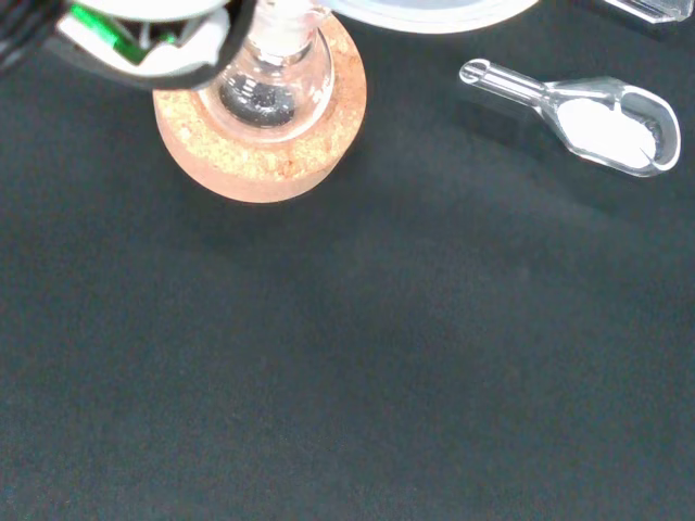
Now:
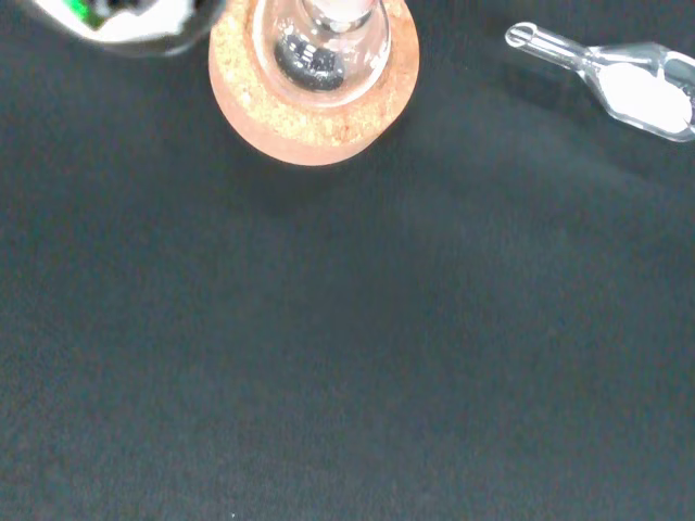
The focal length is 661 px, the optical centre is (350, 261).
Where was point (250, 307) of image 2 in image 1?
[192, 349]
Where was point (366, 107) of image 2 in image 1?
[311, 142]
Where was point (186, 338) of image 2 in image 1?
[123, 382]
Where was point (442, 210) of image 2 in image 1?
[397, 246]
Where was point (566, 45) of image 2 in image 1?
[521, 80]
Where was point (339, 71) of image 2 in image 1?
[284, 106]
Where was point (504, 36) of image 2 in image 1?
[458, 73]
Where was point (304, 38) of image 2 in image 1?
[244, 73]
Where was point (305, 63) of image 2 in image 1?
[248, 98]
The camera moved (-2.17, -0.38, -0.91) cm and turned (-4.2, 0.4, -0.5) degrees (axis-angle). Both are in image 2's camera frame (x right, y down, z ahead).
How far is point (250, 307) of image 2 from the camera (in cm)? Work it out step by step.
Same point in image 1: (192, 349)
Lens distortion: small
Without the rotation = (192, 349) rotated by (4.2, -0.4, 0.5) degrees = (188, 299)
Parallax in x = 188 − 250 = -62 px
Pixels from centre = 188 − 350 = -162 px
Depth = (focal length × move right − pixels from centre × move ahead) ÷ parallax = (661 × (-2.17) − (-162) × (-0.91)) ÷ (-62) = (-1434.37 − 147.42) ÷ (-62) = -1581.79 ÷ (-62) = 25.5 cm
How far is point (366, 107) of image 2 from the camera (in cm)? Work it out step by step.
Same point in image 1: (311, 142)
Lens distortion: small
Without the rotation = (311, 142) rotated by (4.2, -0.4, 0.5) degrees = (307, 91)
Parallax in x = 307 − 366 = -59 px
Pixels from centre = 307 − 350 = -43 px
Depth = (focal length × move right − pixels from centre × move ahead) ÷ parallax = (661 × (-2.17) − (-43) × (-0.91)) ÷ (-59) = (-1434.37 − 39.13) ÷ (-59) = -1473.5 ÷ (-59) = 25.0 cm
